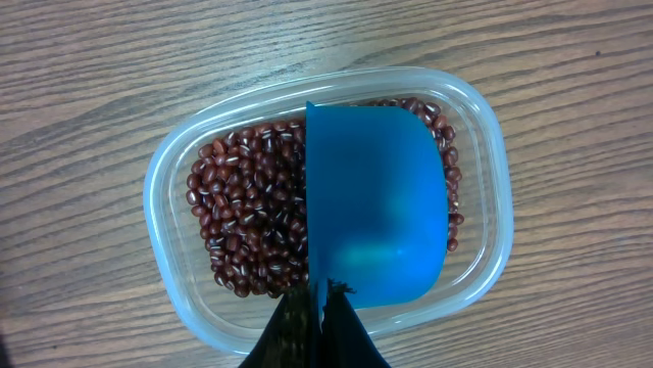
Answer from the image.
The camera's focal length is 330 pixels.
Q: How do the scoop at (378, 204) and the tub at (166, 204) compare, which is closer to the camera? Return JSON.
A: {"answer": "scoop"}
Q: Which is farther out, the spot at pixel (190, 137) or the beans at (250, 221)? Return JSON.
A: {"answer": "beans at (250, 221)"}
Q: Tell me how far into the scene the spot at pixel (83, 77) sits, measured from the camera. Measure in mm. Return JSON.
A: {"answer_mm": 194}
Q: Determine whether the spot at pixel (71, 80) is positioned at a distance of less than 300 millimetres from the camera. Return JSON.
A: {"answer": true}
